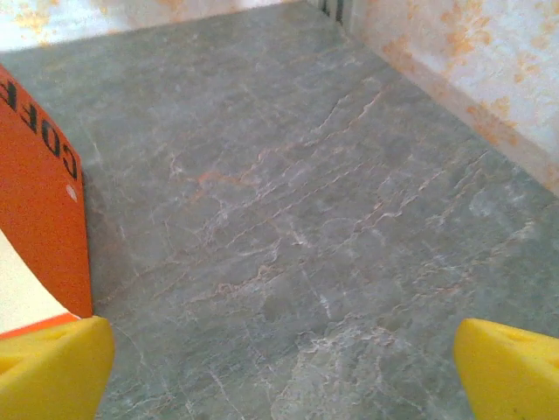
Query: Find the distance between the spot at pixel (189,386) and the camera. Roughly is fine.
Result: 15 cm.
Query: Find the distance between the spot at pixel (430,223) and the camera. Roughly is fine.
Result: 21 cm.
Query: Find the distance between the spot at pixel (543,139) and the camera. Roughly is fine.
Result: 28 cm.
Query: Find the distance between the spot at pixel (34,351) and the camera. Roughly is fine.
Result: 7 cm.
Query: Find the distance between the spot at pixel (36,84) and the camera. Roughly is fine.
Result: 31 cm.
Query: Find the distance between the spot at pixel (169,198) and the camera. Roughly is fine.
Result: 22 cm.
